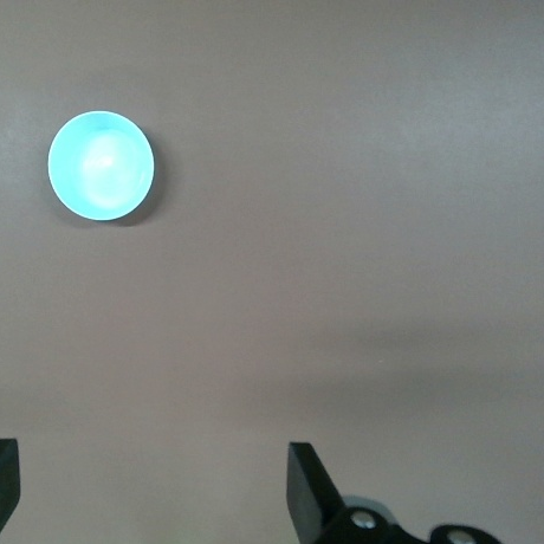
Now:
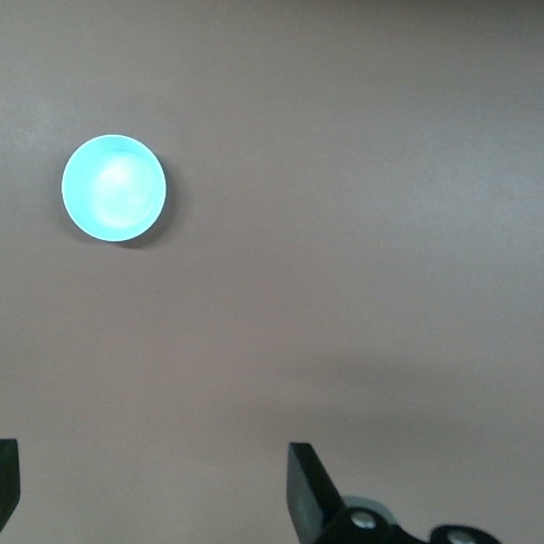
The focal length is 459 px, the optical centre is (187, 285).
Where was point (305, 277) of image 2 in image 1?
[310, 223]
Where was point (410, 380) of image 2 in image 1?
[435, 310]
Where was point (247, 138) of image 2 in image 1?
[227, 93]
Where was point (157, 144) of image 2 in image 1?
[137, 115]
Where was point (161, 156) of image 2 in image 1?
[143, 126]
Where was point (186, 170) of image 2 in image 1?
[170, 137]
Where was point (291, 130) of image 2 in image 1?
[270, 76]
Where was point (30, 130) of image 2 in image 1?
[7, 125]
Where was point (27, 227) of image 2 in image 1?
[22, 223]
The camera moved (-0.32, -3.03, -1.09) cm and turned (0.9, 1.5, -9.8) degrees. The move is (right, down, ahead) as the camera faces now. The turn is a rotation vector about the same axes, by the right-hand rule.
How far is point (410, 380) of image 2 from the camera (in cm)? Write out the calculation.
In image 1: (435, 310)
Lens distortion: small
Corrected for the turn = (435, 310) rotated by (-0.9, -1.5, 9.8) degrees = (412, 357)
Parallax in y = 357 - 380 = -23 px
Pixels from centre = 357 - 285 = 72 px
Depth = (focal length * move down - pixels from centre * move ahead) / parallax = (459 * (-3.03) - 72 * (-1.09)) / (-23) = (-1390.77 - (-78.48)) / (-23) = -1312.29 / (-23) = 57.1 cm
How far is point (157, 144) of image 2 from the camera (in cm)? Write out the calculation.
In image 1: (137, 115)
Lens distortion: small
Corrected for the turn = (137, 115) rotated by (-0.9, -1.5, 9.8) degrees = (154, 116)
Parallax in y = 116 - 144 = -28 px
Pixels from centre = 116 - 285 = -169 px
Depth = (focal length * move down - pixels from centre * move ahead) / parallax = (459 * (-3.03) - (-169) * (-1.09)) / (-28) = (-1390.77 - 184.21) / (-28) = -1574.98 / (-28) = 56.2 cm
